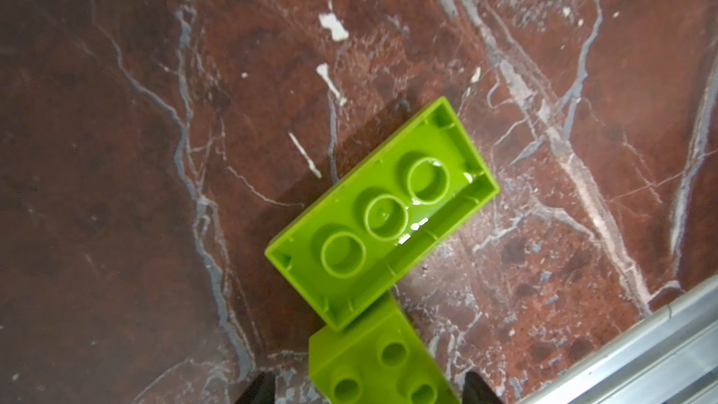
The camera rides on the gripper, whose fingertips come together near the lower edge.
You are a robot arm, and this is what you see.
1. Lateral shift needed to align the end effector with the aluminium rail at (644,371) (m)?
Right by 0.122m
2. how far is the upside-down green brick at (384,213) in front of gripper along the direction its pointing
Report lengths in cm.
2.3cm
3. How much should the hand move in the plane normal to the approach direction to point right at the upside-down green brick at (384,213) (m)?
Right by 0.006m, up by 0.046m
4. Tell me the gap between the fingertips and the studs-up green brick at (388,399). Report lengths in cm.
0.8cm
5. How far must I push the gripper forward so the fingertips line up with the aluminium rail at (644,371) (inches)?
1.2in
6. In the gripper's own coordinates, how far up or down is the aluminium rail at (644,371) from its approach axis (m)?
Down by 0.030m
